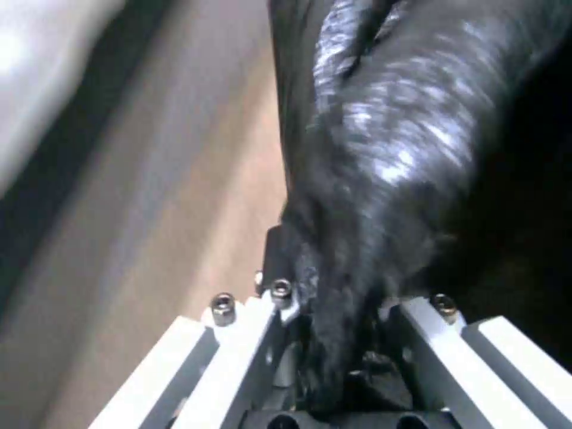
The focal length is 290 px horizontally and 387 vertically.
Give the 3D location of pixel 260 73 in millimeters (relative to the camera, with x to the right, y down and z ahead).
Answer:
(-52, -211, 571)

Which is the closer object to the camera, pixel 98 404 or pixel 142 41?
pixel 142 41

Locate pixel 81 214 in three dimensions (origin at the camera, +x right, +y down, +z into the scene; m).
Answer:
(-0.262, -0.004, 0.371)

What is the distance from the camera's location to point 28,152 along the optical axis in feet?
0.814

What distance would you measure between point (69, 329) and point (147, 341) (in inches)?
4.17

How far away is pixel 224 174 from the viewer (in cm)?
49.6

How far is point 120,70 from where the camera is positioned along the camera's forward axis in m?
0.322

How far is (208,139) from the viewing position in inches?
20.58

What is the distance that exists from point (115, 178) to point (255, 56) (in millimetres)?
322

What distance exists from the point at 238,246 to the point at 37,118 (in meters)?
0.264

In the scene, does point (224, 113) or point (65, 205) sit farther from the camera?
point (224, 113)

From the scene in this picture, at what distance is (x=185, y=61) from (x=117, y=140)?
132 mm

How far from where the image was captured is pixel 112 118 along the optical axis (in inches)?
13.66

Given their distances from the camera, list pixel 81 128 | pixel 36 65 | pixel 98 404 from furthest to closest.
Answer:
pixel 98 404, pixel 81 128, pixel 36 65

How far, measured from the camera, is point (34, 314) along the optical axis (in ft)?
1.196

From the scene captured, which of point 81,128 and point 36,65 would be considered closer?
point 36,65

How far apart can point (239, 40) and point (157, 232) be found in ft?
0.969

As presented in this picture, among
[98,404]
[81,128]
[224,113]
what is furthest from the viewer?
[224,113]

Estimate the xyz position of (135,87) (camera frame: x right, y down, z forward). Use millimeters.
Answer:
(-189, -122, 363)

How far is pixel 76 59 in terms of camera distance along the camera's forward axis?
9.98 inches

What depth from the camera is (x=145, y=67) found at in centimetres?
36.3

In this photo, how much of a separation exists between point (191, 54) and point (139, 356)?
0.339 m

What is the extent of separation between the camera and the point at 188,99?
463 mm
